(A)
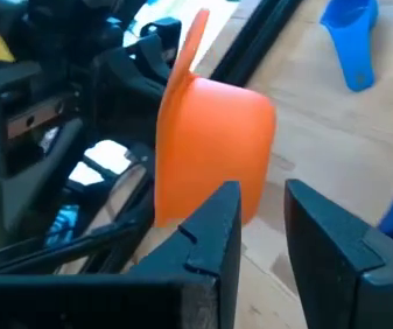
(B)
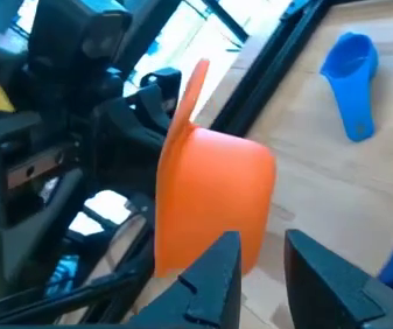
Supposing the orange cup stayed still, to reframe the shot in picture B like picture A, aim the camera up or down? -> down
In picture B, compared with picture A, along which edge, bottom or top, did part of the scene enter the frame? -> top
